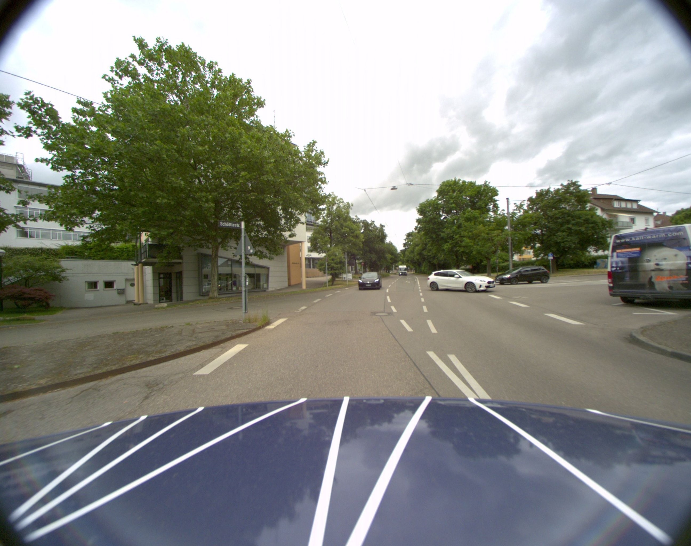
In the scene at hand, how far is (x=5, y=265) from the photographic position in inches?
616

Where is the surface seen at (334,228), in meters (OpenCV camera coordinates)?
(-1.54, -5.76, 29.70)

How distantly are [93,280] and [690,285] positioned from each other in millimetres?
33488

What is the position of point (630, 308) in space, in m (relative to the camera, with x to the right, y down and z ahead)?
(10.10, 1.16, 8.64)

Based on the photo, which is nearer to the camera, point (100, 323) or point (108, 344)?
point (108, 344)

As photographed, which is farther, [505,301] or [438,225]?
[438,225]

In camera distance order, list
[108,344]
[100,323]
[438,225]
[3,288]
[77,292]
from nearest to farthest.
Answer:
[108,344] < [100,323] < [3,288] < [77,292] < [438,225]

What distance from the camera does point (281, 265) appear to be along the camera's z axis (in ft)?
91.2

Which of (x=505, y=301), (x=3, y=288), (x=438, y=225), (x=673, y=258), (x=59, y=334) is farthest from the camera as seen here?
(x=438, y=225)

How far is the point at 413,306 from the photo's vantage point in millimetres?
12407

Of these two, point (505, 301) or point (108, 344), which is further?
point (505, 301)

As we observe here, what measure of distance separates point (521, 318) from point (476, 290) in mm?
6880

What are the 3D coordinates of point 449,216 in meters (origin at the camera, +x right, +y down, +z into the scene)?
(15.95, -9.23, 37.84)

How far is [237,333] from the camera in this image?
647 centimetres

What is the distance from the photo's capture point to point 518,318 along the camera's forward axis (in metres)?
8.32

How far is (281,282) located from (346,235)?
389 inches

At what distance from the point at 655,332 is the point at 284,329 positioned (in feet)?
31.6

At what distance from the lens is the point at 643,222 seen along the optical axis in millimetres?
42791

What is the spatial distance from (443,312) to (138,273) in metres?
22.0

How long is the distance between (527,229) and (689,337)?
31.3m

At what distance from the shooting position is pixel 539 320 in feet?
26.3

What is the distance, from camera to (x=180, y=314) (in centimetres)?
1118

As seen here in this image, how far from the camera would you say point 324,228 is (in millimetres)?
32000
